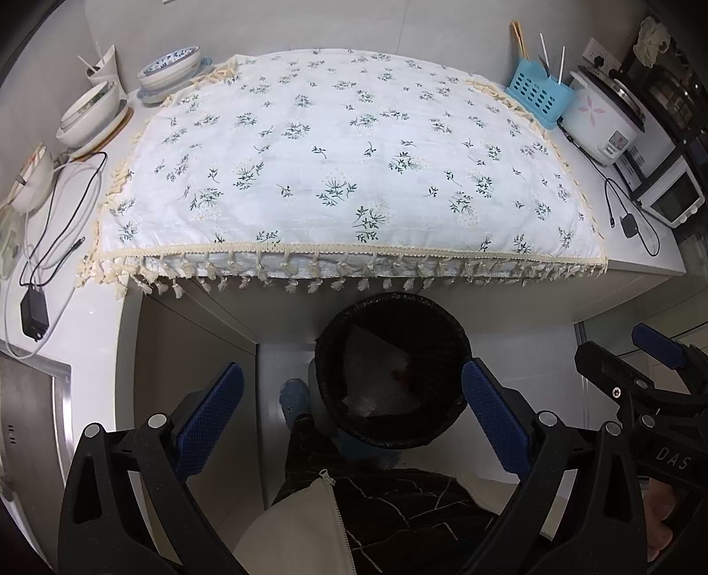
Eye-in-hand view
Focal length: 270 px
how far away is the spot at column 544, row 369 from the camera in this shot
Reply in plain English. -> The distance between the camera and the spot at column 544, row 369 comes out to 1.100 meters.
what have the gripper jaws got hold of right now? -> nothing, the jaws look open and empty.
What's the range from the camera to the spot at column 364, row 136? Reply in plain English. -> The camera is separated from the spot at column 364, row 136 by 0.341 meters.
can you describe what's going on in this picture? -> it's a wide-angle view down at a white kitchen counter with a tasseled, leafy-print cloth spread across it. bowls and cables sit on the left, while a rice cooker and a utensil basket are on the right. below the counter there's a black-lined trash bin by a person's legs, with black and blue gripper parts in the foreground.
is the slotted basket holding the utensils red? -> no, it's light blue
